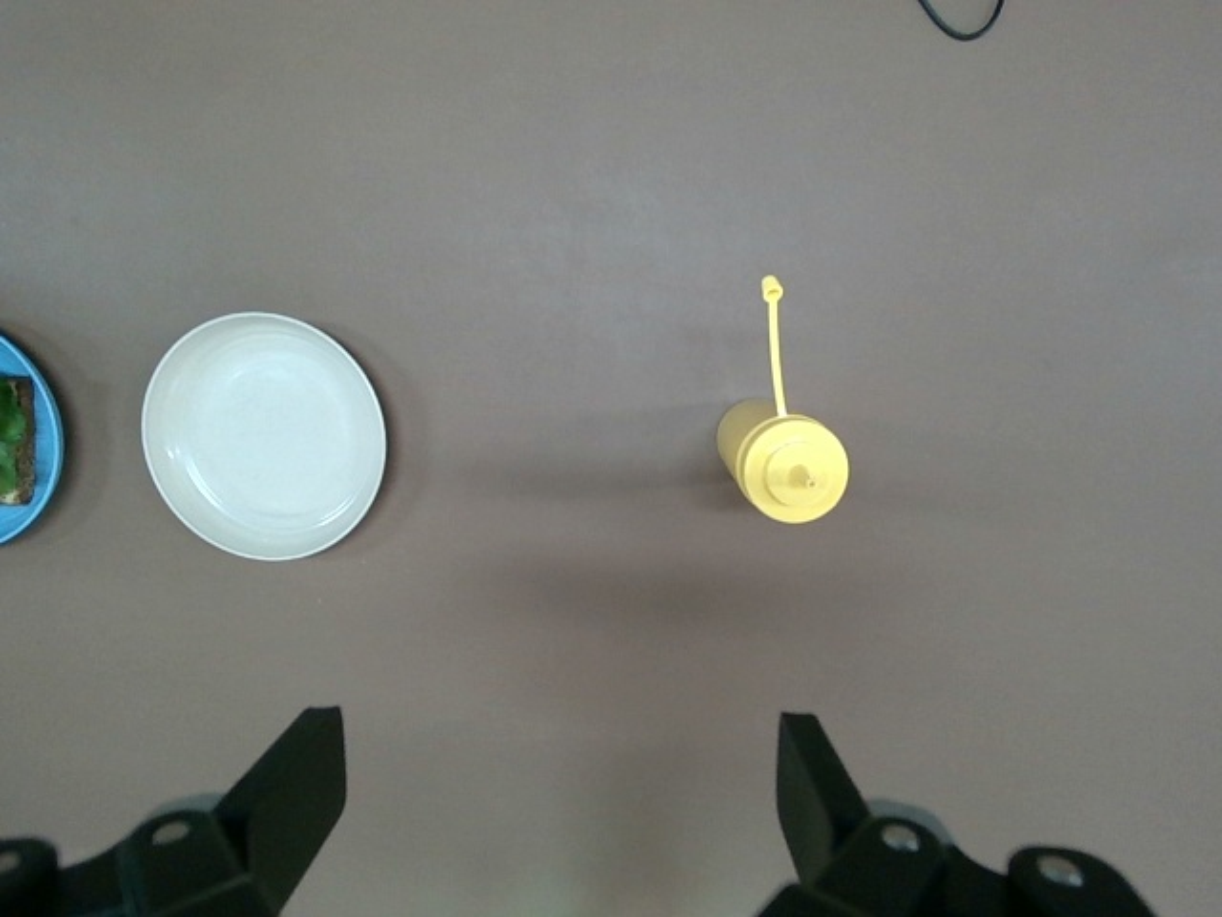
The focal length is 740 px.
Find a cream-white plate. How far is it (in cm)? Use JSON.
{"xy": [260, 428], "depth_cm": 60.0}
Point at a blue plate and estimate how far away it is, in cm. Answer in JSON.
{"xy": [14, 363], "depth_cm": 59.1}
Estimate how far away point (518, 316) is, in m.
0.584
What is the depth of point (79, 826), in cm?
67.0
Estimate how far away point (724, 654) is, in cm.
62.0
